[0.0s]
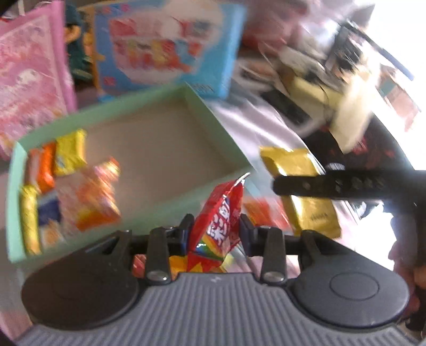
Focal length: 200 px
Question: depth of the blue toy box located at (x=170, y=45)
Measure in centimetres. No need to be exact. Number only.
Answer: 36

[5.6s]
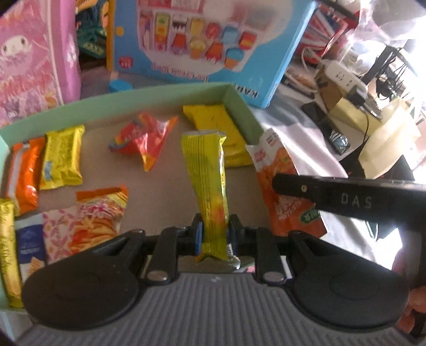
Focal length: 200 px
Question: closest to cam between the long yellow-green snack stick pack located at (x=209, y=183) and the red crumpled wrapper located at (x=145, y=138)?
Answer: long yellow-green snack stick pack

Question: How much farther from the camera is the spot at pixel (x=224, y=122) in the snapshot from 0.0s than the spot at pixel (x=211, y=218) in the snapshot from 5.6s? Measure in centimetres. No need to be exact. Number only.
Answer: 27

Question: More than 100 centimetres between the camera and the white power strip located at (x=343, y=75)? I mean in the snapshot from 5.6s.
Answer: No

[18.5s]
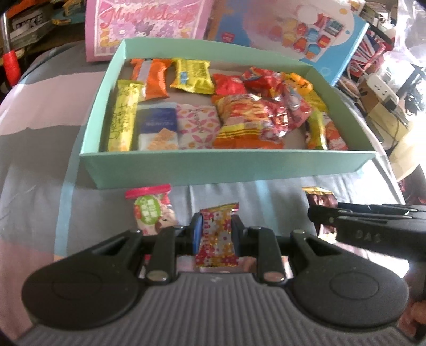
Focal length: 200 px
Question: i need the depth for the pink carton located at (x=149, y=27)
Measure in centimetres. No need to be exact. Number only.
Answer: 26

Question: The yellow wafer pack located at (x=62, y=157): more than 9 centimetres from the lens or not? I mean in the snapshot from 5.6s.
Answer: Yes

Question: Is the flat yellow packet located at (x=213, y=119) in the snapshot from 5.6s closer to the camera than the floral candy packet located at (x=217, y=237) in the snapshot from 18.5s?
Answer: No

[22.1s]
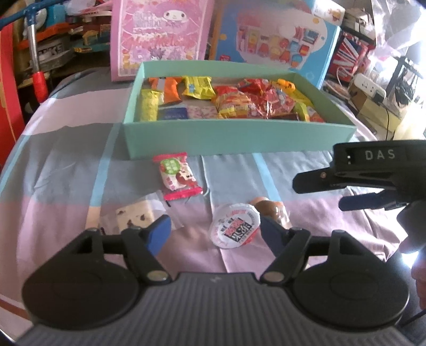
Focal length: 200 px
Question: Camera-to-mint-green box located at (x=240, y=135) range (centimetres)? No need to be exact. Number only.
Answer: 25

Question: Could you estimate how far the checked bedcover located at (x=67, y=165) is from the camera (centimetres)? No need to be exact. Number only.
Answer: 22

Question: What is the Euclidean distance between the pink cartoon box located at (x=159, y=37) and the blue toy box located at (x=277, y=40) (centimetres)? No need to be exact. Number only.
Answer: 31

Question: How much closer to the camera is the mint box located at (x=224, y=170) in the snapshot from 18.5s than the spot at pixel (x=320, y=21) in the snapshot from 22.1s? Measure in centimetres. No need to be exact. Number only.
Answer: 17

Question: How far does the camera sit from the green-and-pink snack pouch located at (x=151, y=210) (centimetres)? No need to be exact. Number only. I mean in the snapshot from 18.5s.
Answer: 16

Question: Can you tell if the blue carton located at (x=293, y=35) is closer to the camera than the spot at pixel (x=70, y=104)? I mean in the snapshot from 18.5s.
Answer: No

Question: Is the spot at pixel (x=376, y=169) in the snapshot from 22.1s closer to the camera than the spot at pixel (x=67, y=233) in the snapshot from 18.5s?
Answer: Yes

